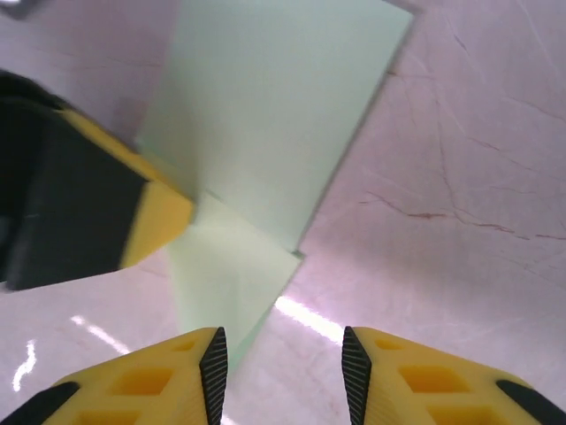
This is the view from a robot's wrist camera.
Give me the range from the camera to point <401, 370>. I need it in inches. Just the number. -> 2.7
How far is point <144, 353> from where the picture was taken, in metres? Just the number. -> 0.075
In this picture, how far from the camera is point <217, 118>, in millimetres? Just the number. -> 153
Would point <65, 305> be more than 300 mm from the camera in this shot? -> No
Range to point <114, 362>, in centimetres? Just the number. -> 7.1
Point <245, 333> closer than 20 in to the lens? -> Yes
